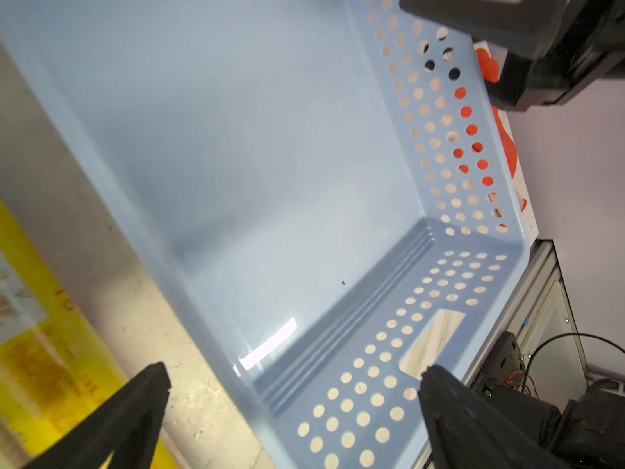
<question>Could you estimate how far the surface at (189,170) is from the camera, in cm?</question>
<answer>17 centimeters</answer>
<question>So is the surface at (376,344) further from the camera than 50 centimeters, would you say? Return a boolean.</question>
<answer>false</answer>
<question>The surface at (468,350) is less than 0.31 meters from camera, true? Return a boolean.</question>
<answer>true</answer>
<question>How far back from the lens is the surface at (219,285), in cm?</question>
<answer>17 centimeters</answer>
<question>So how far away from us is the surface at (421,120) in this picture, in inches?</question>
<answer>10 inches</answer>
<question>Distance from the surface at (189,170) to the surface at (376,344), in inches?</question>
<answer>7 inches</answer>
